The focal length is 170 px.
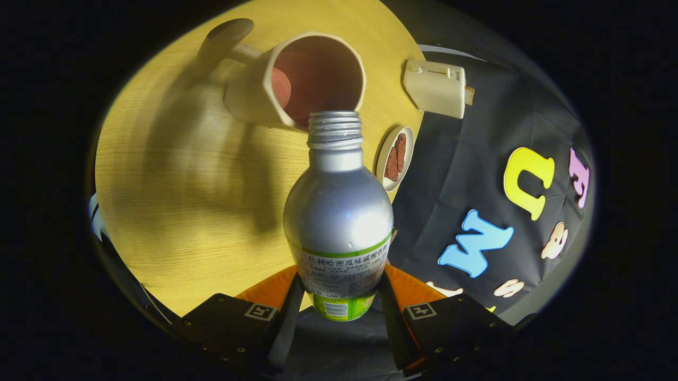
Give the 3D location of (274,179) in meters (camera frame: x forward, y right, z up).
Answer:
(0.240, -0.101, 0.030)

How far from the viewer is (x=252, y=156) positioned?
19.9 centimetres

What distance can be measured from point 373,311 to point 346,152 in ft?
3.15

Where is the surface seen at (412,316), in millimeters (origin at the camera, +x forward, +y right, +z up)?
(61, 34, -68)

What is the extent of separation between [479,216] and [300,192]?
798mm

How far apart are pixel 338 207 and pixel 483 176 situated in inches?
30.87

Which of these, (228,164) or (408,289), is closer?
(408,289)

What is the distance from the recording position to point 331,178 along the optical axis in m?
0.08

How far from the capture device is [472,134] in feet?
1.83

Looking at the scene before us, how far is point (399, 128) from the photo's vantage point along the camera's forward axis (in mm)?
414

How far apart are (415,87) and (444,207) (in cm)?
55.9

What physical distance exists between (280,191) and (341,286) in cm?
20.2

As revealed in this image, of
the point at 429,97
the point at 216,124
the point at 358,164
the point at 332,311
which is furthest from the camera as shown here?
the point at 429,97

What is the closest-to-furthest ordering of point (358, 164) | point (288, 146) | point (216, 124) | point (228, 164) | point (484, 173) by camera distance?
1. point (358, 164)
2. point (216, 124)
3. point (228, 164)
4. point (288, 146)
5. point (484, 173)

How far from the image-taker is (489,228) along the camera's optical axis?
556 millimetres

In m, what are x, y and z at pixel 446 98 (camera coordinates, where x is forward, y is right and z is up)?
(0.333, 0.280, 0.309)

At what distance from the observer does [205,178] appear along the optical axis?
16.0 centimetres

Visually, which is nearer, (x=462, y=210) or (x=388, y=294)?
(x=388, y=294)

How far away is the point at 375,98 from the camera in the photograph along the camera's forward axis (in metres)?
0.32

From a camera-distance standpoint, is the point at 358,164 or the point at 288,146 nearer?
the point at 358,164

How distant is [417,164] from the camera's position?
70.7 cm

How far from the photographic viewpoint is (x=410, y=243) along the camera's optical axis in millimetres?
742

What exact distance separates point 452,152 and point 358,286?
0.76 metres
